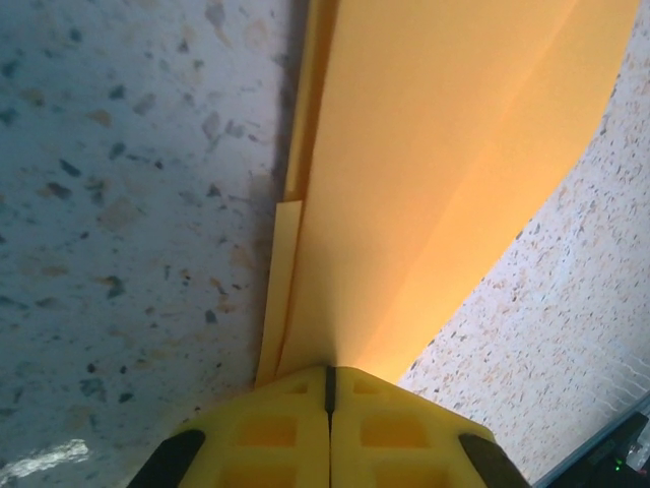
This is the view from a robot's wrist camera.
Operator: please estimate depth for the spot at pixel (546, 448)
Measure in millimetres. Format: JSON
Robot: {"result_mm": 248}
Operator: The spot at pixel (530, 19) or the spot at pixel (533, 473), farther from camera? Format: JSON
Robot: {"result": "spot at pixel (533, 473)"}
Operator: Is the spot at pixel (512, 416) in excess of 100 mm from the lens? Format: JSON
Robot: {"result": true}
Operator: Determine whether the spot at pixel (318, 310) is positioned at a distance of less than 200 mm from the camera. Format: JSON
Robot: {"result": true}
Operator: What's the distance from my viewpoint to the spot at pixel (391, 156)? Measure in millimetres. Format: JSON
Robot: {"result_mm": 75}
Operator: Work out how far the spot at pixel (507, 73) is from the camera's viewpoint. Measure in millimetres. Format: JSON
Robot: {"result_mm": 83}
